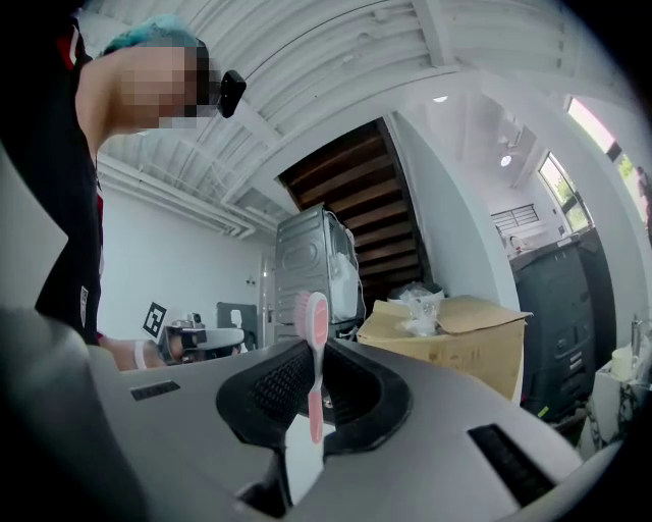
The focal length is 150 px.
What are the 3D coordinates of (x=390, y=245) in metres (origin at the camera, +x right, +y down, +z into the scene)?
(0.917, -0.220, 2.022)

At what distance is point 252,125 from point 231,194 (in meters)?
0.834

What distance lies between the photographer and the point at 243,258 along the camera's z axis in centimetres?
244.5

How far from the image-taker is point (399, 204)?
1.630m

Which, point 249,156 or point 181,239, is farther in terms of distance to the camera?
point 181,239

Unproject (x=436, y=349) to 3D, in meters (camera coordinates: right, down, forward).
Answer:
(0.311, 0.245, 0.336)

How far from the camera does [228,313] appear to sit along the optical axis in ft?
5.937

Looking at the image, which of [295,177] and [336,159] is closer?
[336,159]

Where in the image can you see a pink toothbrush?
(317, 319)

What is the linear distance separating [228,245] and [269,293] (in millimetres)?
1088

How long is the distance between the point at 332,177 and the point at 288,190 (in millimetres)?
544

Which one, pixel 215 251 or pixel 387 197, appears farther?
pixel 215 251

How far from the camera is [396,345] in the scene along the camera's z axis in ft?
1.322

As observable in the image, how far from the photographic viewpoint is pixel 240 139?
1.245 metres

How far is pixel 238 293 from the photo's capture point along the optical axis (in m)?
2.218

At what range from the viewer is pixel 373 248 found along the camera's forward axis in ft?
7.020

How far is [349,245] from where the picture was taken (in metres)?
1.320

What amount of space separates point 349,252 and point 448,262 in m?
0.842
